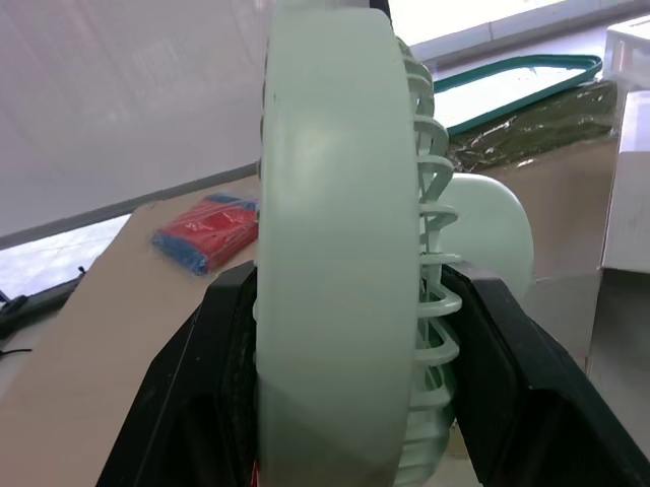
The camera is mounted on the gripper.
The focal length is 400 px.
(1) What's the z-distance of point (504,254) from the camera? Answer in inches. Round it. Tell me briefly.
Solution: Point (504,254) sits about 5 inches away.
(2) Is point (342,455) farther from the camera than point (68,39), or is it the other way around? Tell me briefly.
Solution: Point (68,39) is more distant.
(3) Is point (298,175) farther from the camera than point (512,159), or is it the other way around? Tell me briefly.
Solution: Point (512,159), by depth.
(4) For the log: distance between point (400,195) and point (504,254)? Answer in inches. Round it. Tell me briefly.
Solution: Looks like 3 inches.
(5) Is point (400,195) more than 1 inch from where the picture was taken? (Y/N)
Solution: Y
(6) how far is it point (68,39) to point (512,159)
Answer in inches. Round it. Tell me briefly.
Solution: About 25 inches, straight-line.
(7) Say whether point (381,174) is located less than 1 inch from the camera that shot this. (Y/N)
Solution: N
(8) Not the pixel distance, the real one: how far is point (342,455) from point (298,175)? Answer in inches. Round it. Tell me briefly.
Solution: Close to 2 inches.
